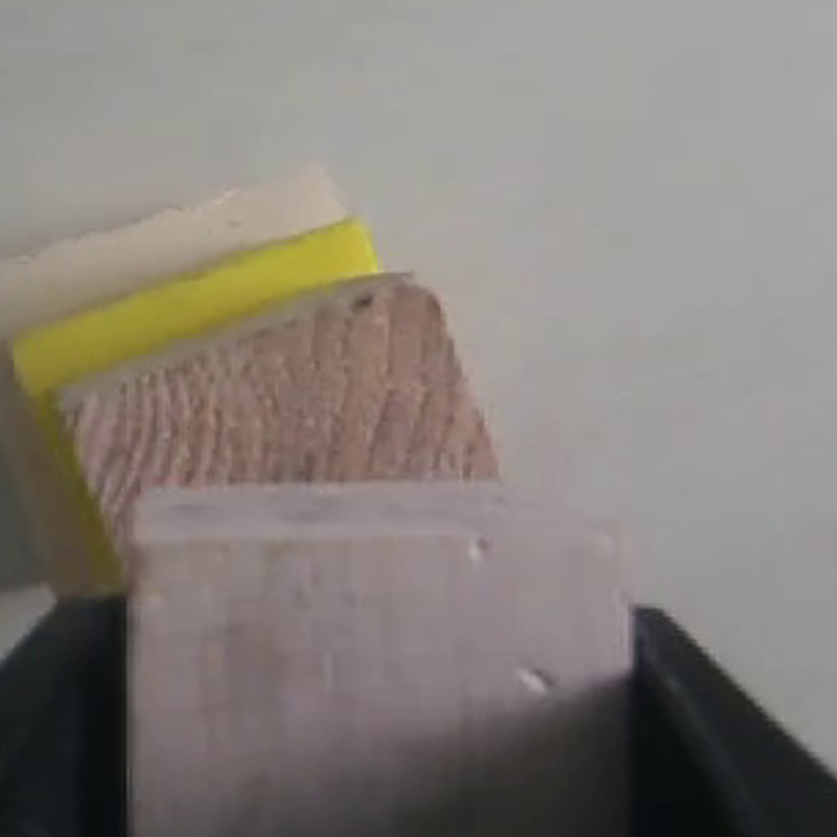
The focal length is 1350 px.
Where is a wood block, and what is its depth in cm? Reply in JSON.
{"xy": [331, 389], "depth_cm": 16.9}
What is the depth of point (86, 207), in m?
0.344
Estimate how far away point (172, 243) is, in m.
0.273
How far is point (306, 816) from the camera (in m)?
0.082
